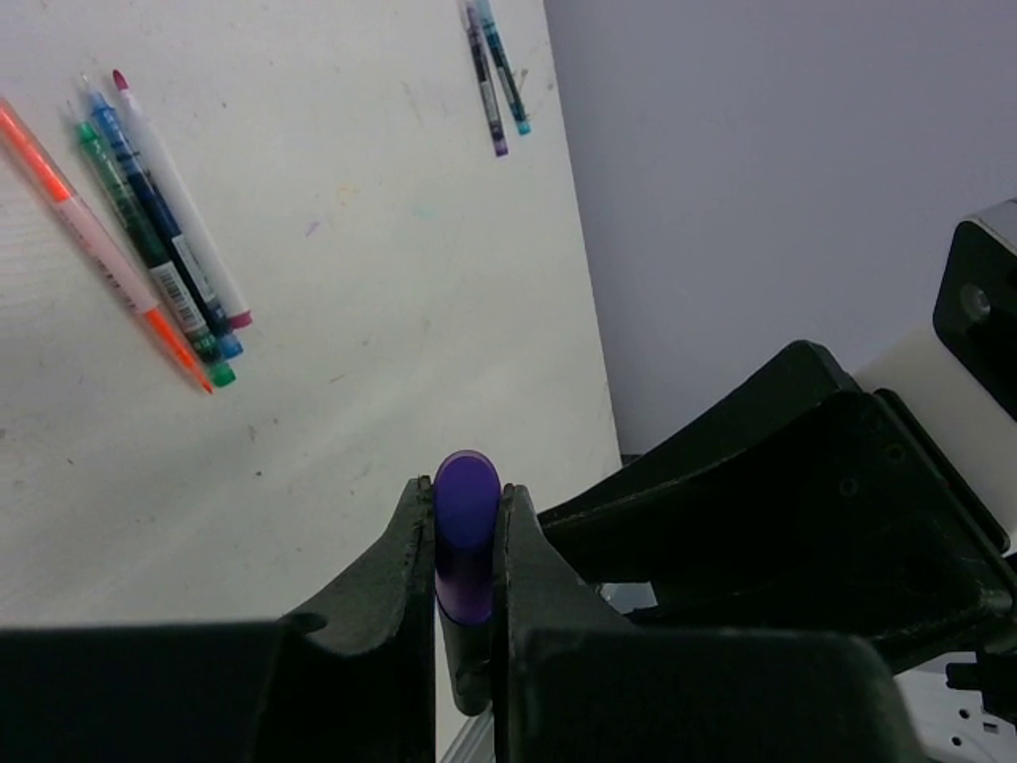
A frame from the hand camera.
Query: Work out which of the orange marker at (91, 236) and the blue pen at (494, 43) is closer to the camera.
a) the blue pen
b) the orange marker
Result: b)
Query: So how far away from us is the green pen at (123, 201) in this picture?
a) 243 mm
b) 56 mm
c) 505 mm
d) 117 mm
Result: a)
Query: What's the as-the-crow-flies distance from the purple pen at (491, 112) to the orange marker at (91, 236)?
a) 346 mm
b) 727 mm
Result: a)
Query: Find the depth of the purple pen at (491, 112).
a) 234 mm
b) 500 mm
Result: b)
